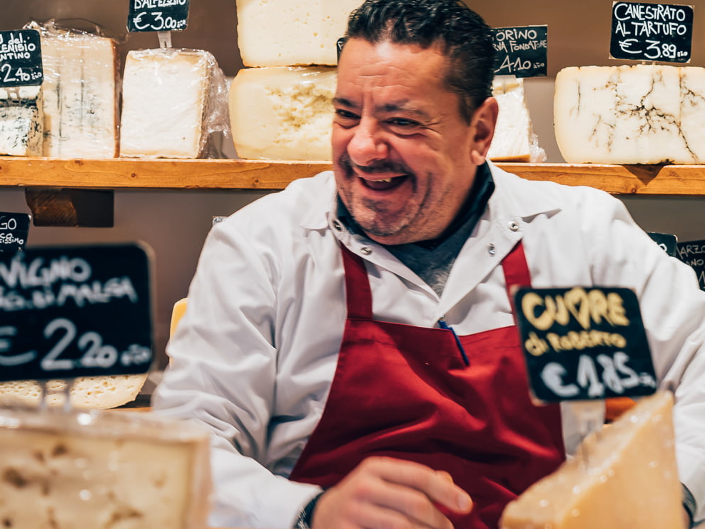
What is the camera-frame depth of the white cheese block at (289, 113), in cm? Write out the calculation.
Opposite edges: (229, 112), (332, 112)
Physical span across the view ~ 25.9 cm
Span in the image = 332 - 229 = 103 px
Focal length ~ 940 px
Depth = focal length * physical span / span in the image = 940 * 25.9 / 103 = 236.4 cm
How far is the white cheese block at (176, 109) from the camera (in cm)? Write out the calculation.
Opposite edges: (121, 102), (227, 102)
Physical span across the view ~ 26.7 cm
Span in the image = 227 - 121 = 106 px
Depth = focal length * physical span / span in the image = 940 * 26.7 / 106 = 236.8 cm
